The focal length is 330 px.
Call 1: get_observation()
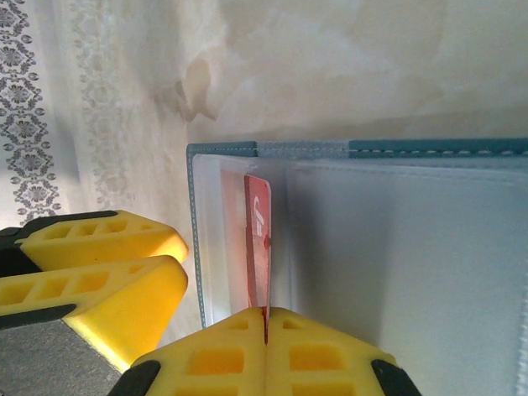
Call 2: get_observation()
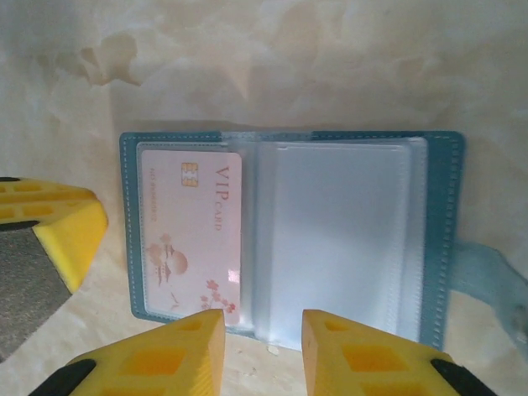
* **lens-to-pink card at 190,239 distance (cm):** 16.4
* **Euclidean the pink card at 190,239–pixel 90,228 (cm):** 4.5
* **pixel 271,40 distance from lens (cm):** 14.8
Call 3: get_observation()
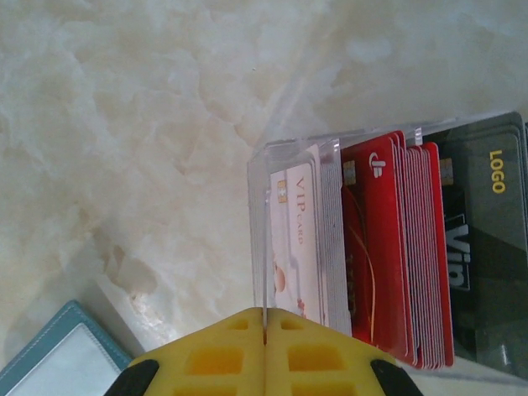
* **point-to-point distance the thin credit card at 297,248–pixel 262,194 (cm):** 5.1
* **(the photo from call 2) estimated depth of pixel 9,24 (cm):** 20.5
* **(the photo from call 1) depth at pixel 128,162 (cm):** 27.9
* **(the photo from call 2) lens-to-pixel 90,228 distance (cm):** 14.8
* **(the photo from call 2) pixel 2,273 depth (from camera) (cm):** 11.7
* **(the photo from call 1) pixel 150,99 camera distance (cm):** 20.7
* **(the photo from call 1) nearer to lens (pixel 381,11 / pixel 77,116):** pixel 381,11
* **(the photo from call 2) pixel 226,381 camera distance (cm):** 17.8
